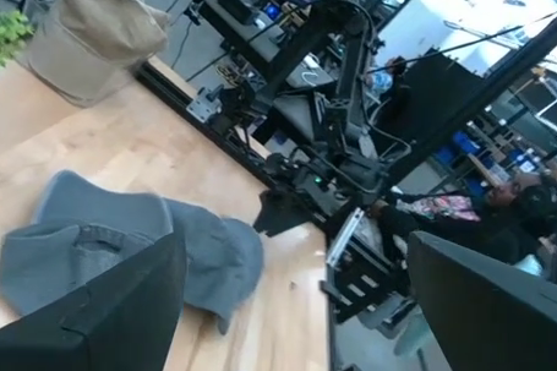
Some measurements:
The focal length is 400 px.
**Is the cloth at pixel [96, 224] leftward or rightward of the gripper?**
From what I can see, left.

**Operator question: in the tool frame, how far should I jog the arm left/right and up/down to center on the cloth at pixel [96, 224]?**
You'd move 208 millimeters left and 168 millimeters down.

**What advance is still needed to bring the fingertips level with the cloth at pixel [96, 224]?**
The cloth at pixel [96, 224] is 340 millimeters ahead.

